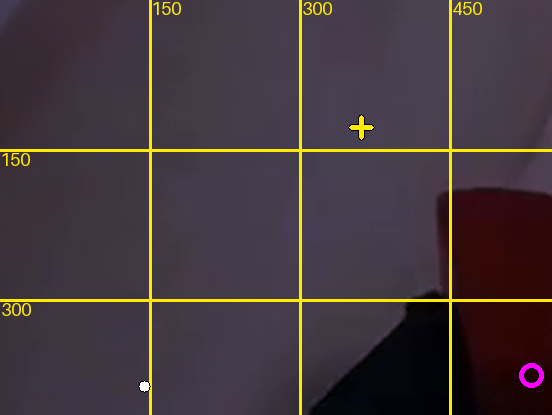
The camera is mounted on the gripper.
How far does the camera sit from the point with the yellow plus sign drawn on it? 9.7 inches
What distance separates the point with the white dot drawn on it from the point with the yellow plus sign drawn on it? 3.5 inches
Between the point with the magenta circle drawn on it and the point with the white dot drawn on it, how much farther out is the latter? 4.9 inches
